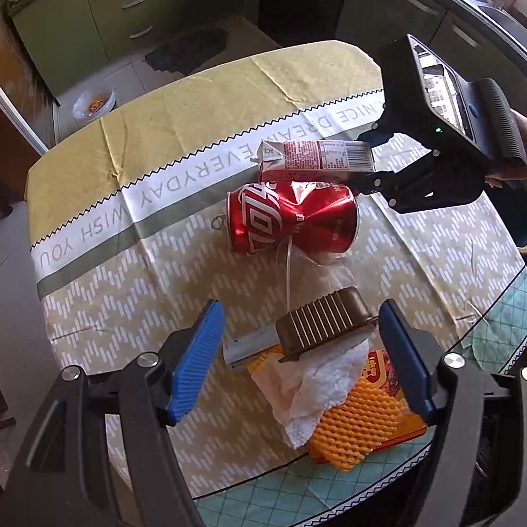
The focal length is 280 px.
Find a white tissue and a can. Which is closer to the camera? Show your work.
White tissue: pixel (299, 390), depth ≈ 18.6 cm
Can: pixel (319, 214), depth ≈ 22.2 cm
Depths: 18.6 < 22.2
Closer to the camera: white tissue
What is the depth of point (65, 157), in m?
0.276
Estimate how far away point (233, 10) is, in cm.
138.5
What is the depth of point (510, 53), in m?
0.478
